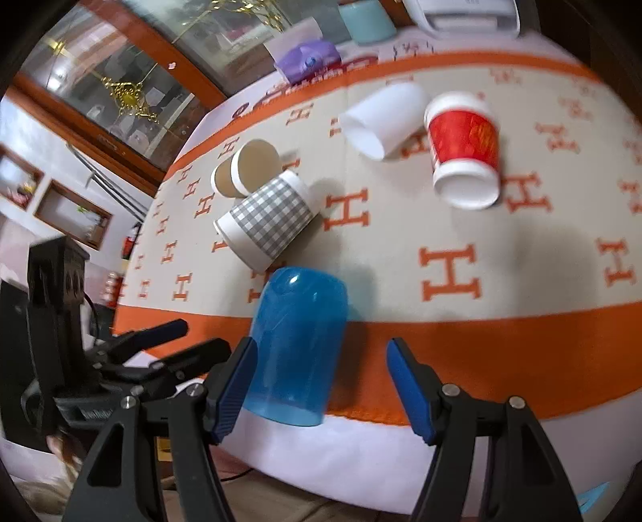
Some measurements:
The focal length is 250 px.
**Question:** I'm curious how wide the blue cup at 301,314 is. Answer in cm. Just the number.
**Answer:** 6.0

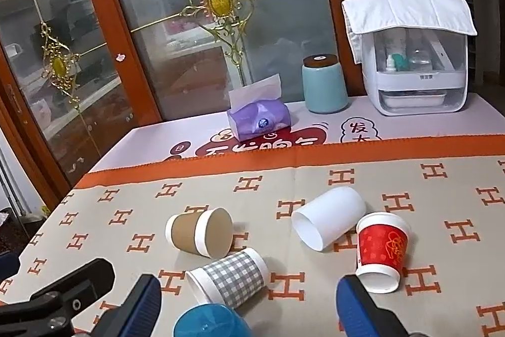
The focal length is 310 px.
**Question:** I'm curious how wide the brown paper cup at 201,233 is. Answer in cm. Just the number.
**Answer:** 6.1

